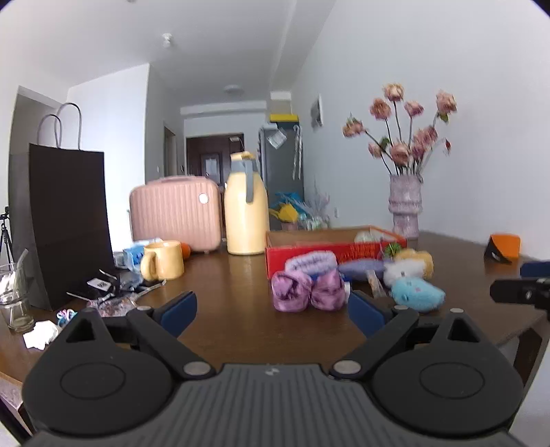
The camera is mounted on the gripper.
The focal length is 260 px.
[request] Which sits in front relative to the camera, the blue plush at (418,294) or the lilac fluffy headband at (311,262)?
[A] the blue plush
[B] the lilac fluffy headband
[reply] A
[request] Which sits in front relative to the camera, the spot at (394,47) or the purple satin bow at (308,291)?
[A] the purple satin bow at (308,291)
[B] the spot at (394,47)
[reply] A
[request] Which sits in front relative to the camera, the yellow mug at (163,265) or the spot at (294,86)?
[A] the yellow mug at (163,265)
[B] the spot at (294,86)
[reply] A
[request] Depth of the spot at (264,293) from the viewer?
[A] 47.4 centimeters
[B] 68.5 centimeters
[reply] A
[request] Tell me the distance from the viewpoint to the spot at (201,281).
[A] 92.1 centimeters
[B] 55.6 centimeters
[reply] B
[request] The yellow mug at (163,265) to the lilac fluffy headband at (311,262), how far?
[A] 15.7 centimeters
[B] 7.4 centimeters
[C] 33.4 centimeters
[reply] C
